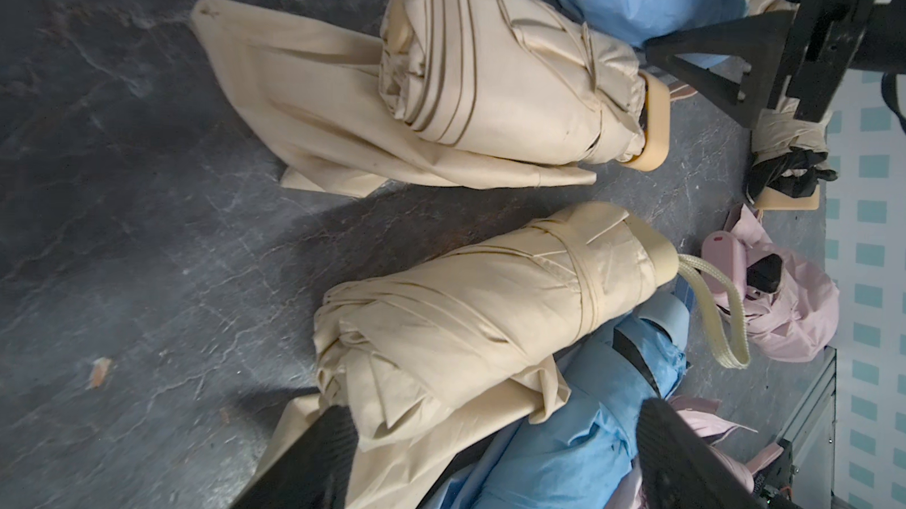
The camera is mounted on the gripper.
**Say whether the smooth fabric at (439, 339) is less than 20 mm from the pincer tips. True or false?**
false

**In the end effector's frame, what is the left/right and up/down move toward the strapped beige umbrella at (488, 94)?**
1 mm to the left and 63 mm up

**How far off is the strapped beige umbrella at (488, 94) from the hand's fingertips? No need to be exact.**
roughly 98 mm

